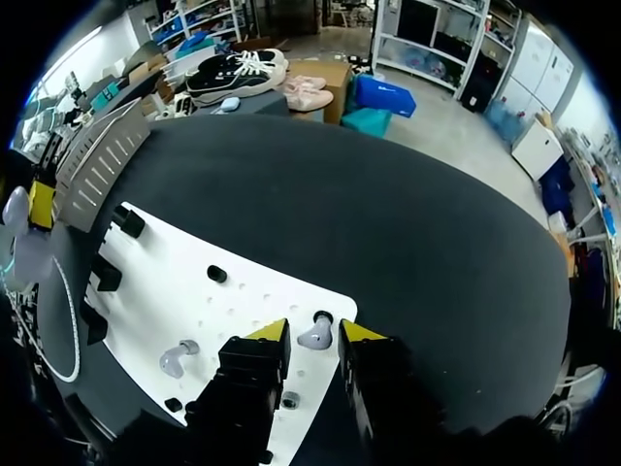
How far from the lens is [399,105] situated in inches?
33.82

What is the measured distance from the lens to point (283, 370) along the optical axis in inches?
3.11

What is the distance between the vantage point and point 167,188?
0.186 meters

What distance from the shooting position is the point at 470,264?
0.145 metres

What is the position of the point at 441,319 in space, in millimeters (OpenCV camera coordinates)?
(99, 60, 130)

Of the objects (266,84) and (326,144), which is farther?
(266,84)

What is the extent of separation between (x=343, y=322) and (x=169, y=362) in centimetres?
11.1

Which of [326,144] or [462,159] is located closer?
[326,144]

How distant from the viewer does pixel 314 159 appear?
0.189m

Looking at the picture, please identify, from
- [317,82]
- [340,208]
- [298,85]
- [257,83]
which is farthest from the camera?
[317,82]

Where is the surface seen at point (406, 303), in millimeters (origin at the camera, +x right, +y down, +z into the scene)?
(67, 44, 137)

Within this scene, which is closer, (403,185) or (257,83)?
(403,185)

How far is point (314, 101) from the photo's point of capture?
0.564m

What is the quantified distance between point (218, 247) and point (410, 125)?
1.774m

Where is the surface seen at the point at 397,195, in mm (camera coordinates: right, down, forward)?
(75, -44, 172)

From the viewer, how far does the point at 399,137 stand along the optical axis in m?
1.281

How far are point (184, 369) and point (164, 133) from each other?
0.345m

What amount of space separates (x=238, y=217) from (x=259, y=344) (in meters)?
0.115

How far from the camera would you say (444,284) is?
0.460ft

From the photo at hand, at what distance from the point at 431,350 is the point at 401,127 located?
5.516ft

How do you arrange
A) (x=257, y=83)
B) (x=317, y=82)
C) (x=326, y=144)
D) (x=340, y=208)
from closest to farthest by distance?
(x=340, y=208) < (x=326, y=144) < (x=257, y=83) < (x=317, y=82)

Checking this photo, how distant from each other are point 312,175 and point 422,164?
0.121 m

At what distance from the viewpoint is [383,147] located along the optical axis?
19.7 centimetres
